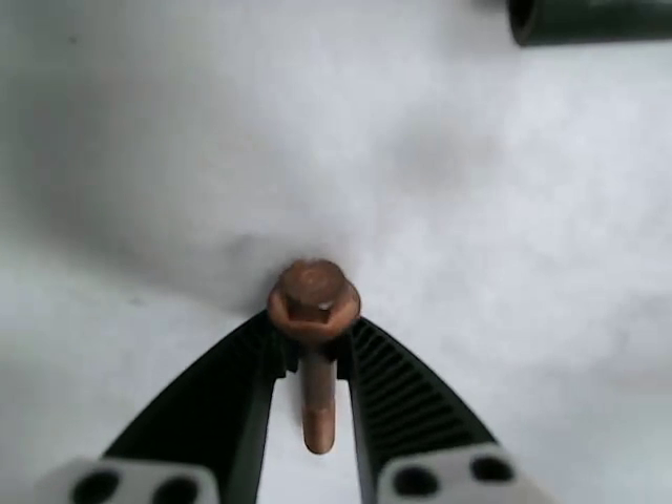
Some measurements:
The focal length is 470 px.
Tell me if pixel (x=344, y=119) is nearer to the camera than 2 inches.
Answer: No
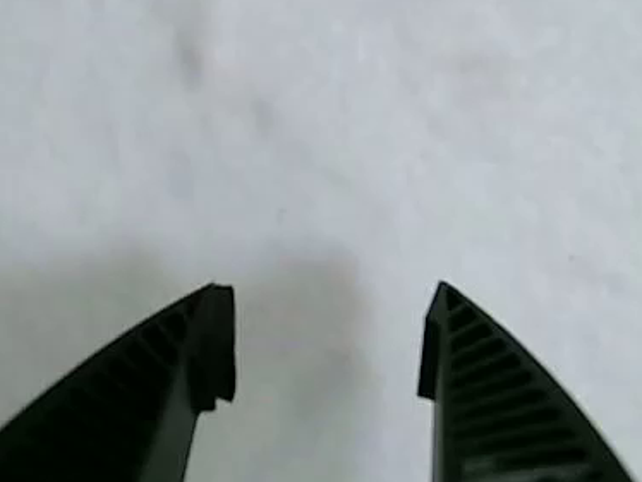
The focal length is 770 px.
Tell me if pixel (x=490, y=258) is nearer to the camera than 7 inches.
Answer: Yes
